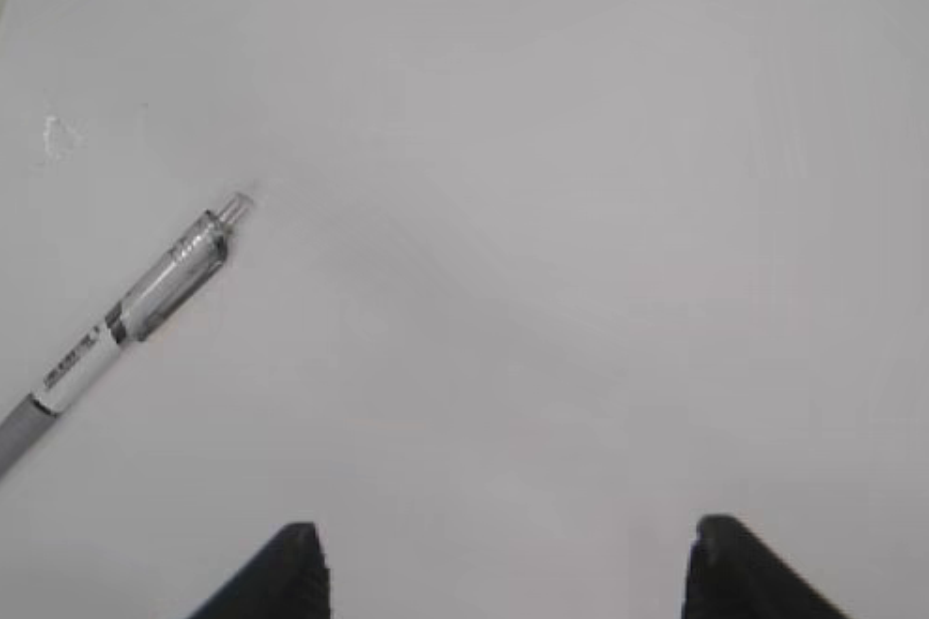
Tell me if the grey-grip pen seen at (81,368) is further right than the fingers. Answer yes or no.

no

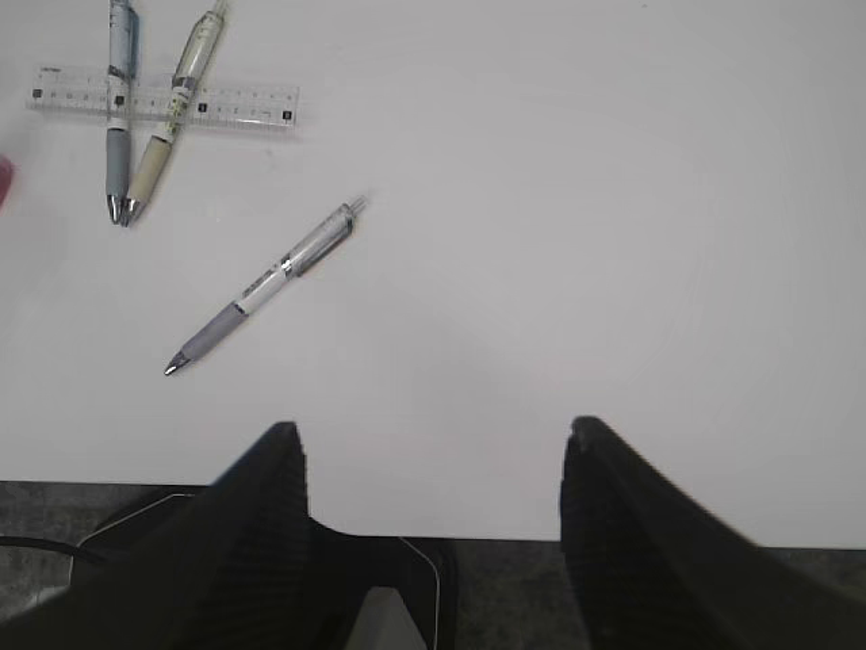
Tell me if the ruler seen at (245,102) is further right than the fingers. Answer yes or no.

no

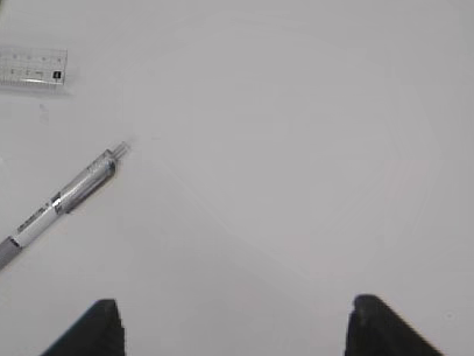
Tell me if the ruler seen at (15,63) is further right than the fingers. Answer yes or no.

no

